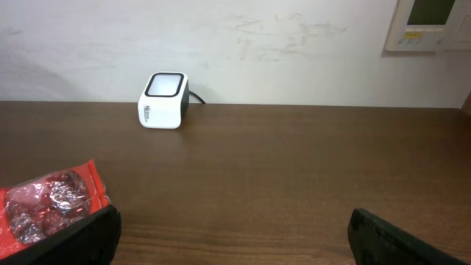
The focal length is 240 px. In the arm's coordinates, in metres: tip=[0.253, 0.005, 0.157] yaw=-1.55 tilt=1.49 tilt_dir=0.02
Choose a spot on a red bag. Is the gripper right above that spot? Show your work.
Red bag: at (48, 202)
Where the gripper would land: below the picture
Offset right in the picture ~ -0.206 m
Offset up in the picture ~ 0.125 m
Picture right, in the arm's axes = (cos(yaw), sin(yaw)) = (cos(-1.55), sin(-1.55)) = (0.021, -1.000)
Picture up, in the arm's axes = (-sin(yaw), cos(yaw)) = (1.000, 0.021)
Move = offset right * picture right + offset up * picture up = -0.206 * (0.021, -1.000) + 0.125 * (1.000, 0.021) = (0.121, 0.209) m
Target = tip + move = (0.253, 0.005) + (0.121, 0.209) = (0.374, 0.214) m
Length of the move = sqrt(0.121**2 + 0.209**2) = 0.241 m
Lined up (within 0.02 m)? 0.241 >= 0.02, so no
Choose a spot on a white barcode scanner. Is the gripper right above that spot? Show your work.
White barcode scanner: at (163, 105)
Where the gripper would land: below the picture
Offset right in the picture ~ -0.144 m
Offset up in the picture ~ 0.383 m
Picture right, in the arm's axes = (cos(yaw), sin(yaw)) = (cos(-1.55), sin(-1.55)) = (0.021, -1.000)
Picture up, in the arm's axes = (-sin(yaw), cos(yaw)) = (1.000, 0.021)
Move = offset right * picture right + offset up * picture up = -0.144 * (0.021, -1.000) + 0.383 * (1.000, 0.021) = (0.380, 0.152) m
Target = tip + move = (0.253, 0.005) + (0.380, 0.152) = (0.633, 0.157) m
Length of the move = sqrt(0.380**2 + 0.152**2) = 0.409 m
Lined up (within 0.02 m)? 0.409 >= 0.02, so no
